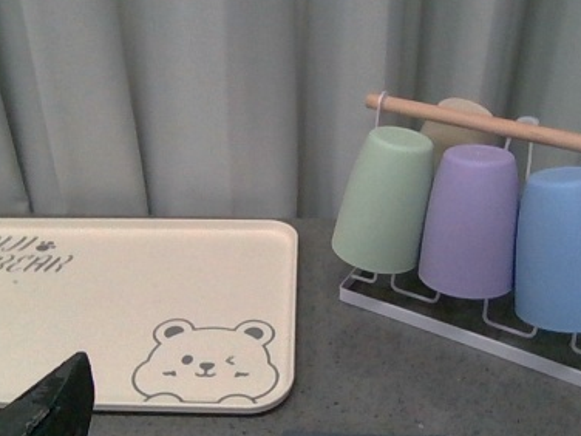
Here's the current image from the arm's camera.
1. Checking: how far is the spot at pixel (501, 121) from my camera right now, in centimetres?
The spot at pixel (501, 121) appears at a camera distance of 48.5 centimetres.
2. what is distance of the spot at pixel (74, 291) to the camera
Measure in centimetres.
Relative to the camera, the spot at pixel (74, 291) sits at a depth of 58.8 centimetres.
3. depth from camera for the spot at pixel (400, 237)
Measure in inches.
The z-distance from the camera to the spot at pixel (400, 237) is 19.7 inches.
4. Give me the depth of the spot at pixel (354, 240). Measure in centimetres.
The camera is separated from the spot at pixel (354, 240) by 51.6 centimetres.
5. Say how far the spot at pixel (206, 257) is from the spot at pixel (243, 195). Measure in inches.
The segment joining the spot at pixel (206, 257) and the spot at pixel (243, 195) has a length of 3.8 inches.
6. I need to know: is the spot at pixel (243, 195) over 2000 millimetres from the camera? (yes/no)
No.
